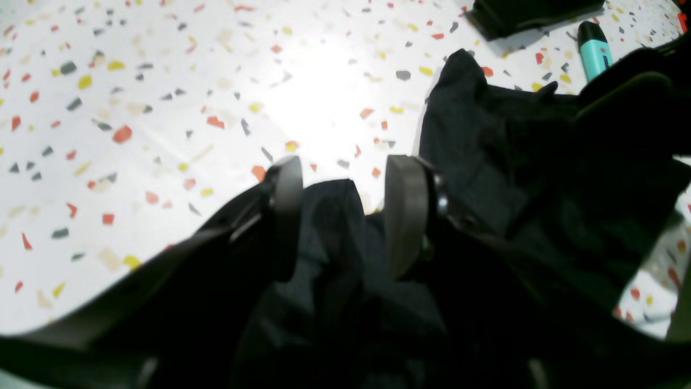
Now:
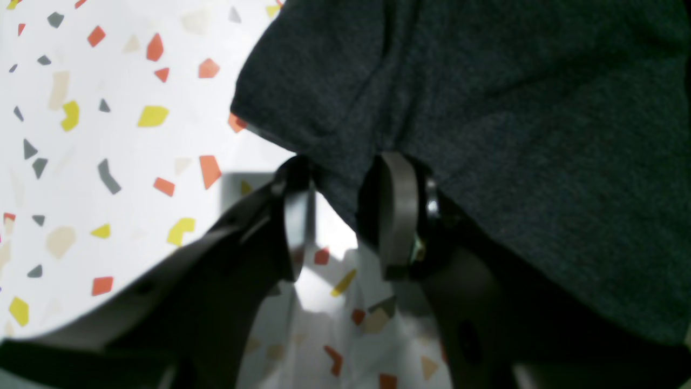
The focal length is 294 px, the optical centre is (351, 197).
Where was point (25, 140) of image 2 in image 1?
out of view
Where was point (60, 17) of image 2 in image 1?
out of view
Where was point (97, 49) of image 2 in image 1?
out of view
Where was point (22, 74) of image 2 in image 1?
out of view
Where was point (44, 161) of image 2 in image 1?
out of view
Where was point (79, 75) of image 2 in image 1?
out of view
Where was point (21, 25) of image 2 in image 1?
out of view
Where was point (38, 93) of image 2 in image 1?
out of view
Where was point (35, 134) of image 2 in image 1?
out of view
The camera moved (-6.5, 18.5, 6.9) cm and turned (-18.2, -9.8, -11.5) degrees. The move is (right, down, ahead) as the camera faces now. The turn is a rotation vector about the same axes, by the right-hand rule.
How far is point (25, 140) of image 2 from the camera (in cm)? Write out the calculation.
Match in image 1: out of view, so can't triangulate
Estimated depth ≈ 11.0 cm
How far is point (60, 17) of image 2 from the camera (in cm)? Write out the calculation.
Match in image 1: out of view, so can't triangulate
Estimated depth ≈ 11.3 cm
